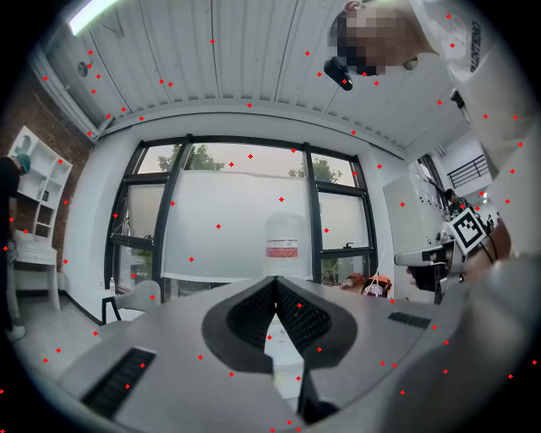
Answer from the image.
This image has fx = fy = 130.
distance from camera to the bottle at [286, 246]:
0.69 metres
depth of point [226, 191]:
1.39 metres
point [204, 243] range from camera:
1.22 metres
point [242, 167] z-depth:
1.52 metres
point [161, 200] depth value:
1.17 metres
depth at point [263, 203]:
1.42 metres
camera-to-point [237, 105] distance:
1.21 metres
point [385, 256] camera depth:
1.23 metres
